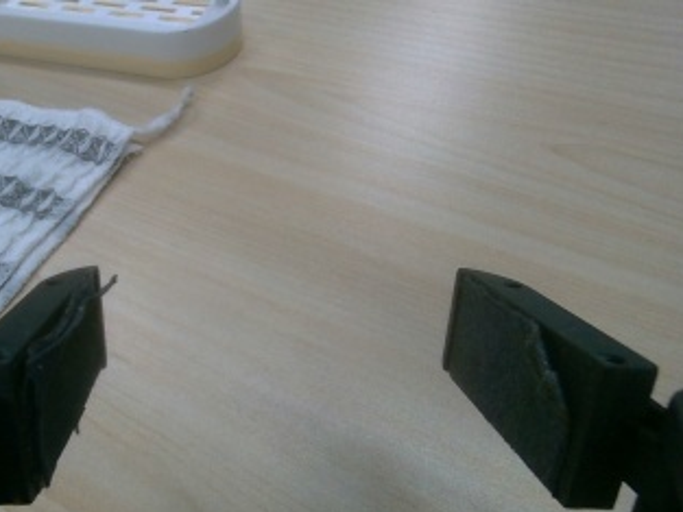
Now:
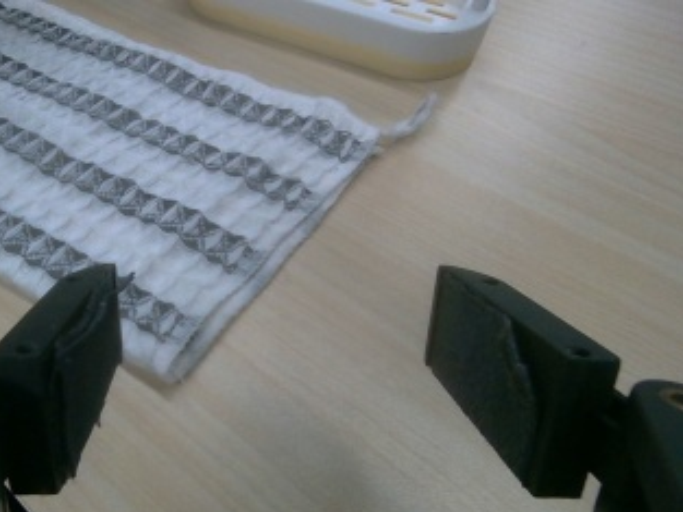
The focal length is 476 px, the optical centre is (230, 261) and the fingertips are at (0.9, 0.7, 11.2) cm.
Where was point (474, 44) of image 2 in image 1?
[233, 36]
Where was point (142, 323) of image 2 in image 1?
out of view
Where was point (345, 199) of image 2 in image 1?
[105, 199]
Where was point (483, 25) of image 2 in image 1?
[228, 18]
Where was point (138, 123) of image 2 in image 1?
out of view
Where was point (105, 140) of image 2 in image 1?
out of view
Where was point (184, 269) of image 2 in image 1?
out of view
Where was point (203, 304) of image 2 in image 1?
out of view
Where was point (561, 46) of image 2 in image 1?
[321, 25]
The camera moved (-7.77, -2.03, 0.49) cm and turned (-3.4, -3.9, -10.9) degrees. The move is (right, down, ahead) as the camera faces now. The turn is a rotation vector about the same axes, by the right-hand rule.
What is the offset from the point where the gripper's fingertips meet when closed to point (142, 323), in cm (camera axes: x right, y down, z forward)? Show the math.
Match in image 1: out of view, so can't triangulate
Depth by eye ≈ 15.6 cm
Right of the camera = (x - centre x) · depth / focal length = (142 - 230) · 15.6 / 476 = -2.9 cm
Down from the camera = (y - centre y) · depth / focal length = (323 - 261) · 15.6 / 476 = 2.0 cm
Offset = (right, down, depth) - fingertips = (-2.9, 2.0, 15.6) - (0.9, 0.7, 11.2) = (-3.8, 1.3, 4.4) cm
Between the fingers? no
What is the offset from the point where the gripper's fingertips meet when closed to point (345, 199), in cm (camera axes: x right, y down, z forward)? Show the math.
Match in image 1: (105, 199)
Lens distortion: small
With the camera's turn undone = (105, 199) rotated by (3.4, 3.9, 10.9) degrees = (154, 152)
Disparity in x = 154 - 345 = -191 px
Pixels from centre = 154 - 230 = -76 px
Depth = (focal length · move right - pixels from centre · move ahead) / disparity = (476 · (-7.77) - (-76) · 0.49) / (-191) = (-3698.52 - (-37.24)) / (-191) = -3661.28 / (-191) = 19.2 cm
Right of the camera = (x - centre x) · depth / focal length = (345 - 230) · 19.2 / 476 = 4.6 cm
Down from the camera = (y - centre y) · depth / focal length = (199 - 261) · 19.2 / 476 = -2.5 cm
Offset = (right, down, depth) - fingertips = (4.6, -2.5, 19.2) - (0.9, 0.7, 11.2) = (3.7, -3.2, 8.0) cm
Between the fingers? no
